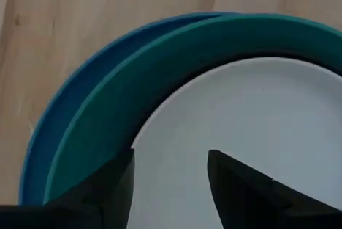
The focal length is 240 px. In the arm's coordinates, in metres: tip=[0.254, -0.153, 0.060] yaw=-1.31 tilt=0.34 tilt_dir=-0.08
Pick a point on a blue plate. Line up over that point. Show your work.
Blue plate: pixel (57, 123)
Spot straight below the gripper: (156, 143)
Gap right in the image ≈ -0.067 m
Gap up in the image ≈ 0.017 m
Image right, in the arm's axes = (cos(yaw), sin(yaw)) = (cos(-1.31), sin(-1.31)) = (0.258, -0.966)
Image up, in the arm's axes = (-sin(yaw), cos(yaw)) = (0.966, 0.258)
Move = gap right × image right + gap up × image up = -0.067 × (0.258, -0.966) + 0.017 × (0.966, 0.258) = (-0.001, 0.069) m
Target = tip + move = (0.254, -0.153) + (-0.001, 0.069) = (0.253, -0.084) m
Distance to move = √((-0.001)² + 0.069²) = 0.069 m
Lined up before the move (within 0.02 m)? 0.069 ≥ 0.02, so no
